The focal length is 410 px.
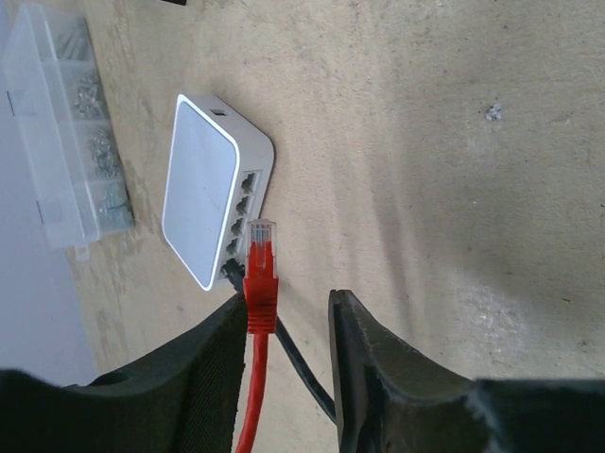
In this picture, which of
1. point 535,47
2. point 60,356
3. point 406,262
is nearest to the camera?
point 535,47

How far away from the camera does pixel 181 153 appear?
0.244 m

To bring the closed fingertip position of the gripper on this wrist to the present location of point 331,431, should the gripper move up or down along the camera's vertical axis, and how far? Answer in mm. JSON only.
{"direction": "down", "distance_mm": 94}

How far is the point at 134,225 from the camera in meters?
0.376

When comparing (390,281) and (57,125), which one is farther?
(57,125)

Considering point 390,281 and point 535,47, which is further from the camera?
point 390,281

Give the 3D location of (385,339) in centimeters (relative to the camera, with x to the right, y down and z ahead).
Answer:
(2.0, 2.7, 9.6)

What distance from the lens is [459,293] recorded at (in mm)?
159

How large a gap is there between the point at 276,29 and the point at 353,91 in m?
0.057

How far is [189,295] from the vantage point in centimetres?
32.7

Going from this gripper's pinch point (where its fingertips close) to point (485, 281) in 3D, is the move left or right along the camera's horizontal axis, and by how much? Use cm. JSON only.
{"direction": "right", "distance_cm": 7.2}

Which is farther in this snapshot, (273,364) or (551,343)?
(273,364)

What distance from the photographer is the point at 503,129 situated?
135 millimetres

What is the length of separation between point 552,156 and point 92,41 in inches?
15.04

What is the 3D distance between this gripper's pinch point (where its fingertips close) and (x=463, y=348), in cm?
7.4

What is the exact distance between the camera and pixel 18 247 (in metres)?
0.548

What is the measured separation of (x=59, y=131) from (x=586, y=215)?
1.244ft

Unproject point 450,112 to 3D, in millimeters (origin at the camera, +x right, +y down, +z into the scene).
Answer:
(54, -42, 147)

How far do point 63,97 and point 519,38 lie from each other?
1.133 ft

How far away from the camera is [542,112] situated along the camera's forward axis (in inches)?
4.96

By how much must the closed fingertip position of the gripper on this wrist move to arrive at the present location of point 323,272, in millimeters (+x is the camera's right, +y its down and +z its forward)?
(14, -2, 64)

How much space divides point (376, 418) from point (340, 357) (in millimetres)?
55

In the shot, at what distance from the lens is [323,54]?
183mm

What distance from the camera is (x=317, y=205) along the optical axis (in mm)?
205

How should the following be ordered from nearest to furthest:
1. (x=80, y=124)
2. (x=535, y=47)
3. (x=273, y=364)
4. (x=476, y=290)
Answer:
(x=535, y=47)
(x=476, y=290)
(x=273, y=364)
(x=80, y=124)

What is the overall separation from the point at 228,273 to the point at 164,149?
12.3cm

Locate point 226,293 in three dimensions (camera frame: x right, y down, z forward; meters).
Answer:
(-0.053, 0.047, 0.286)
